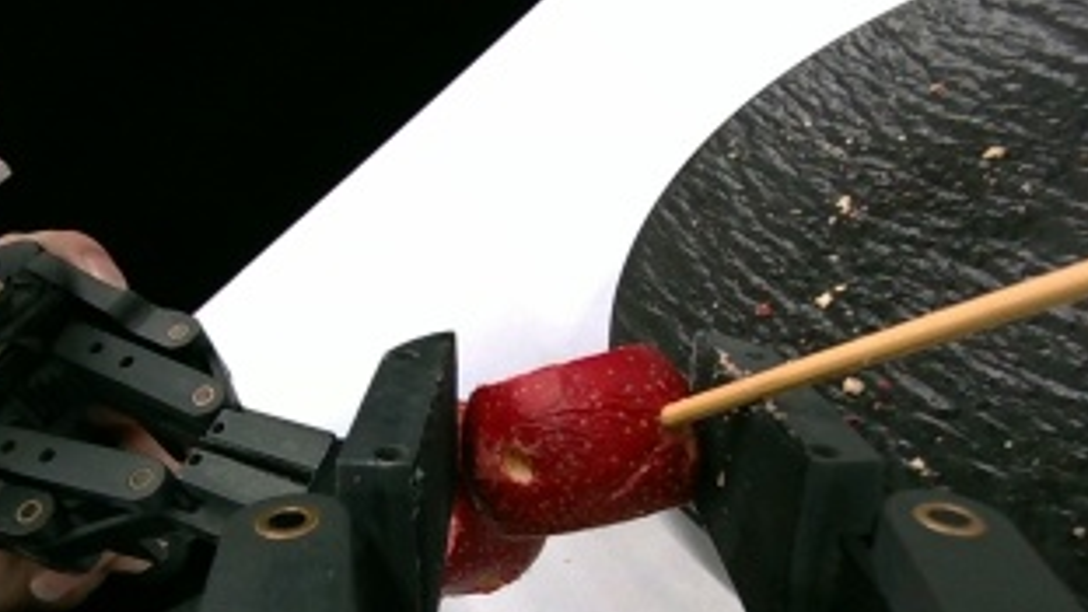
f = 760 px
Operator: If air were blown at the plate near <1023, 124> from the photo's middle outward, which way would the plate near <1023, 124> be pushed, left or right?
Robot: right
Operator: Which side, left or right, should the arm veer to deliberately nudge the plate near <1023, 124>?
Robot: right
